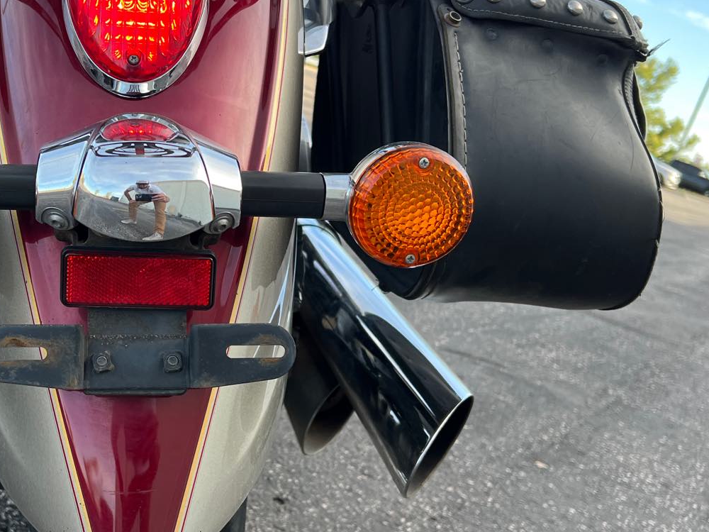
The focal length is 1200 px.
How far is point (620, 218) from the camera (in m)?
0.896
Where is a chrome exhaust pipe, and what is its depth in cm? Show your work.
Location: (371, 363)
Edges: (298, 221), (431, 469)
Size in pixels = √((431 − 298)² + (469 − 221)²) = 281 px
True size ≈ 22.4 cm
Depth = focal length × true size ÷ size in pixels = 1200 × 22.4 ÷ 281 = 95.7 cm
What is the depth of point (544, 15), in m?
0.903
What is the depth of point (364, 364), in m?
0.958
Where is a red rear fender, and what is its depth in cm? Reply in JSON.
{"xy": [66, 100], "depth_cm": 76.9}
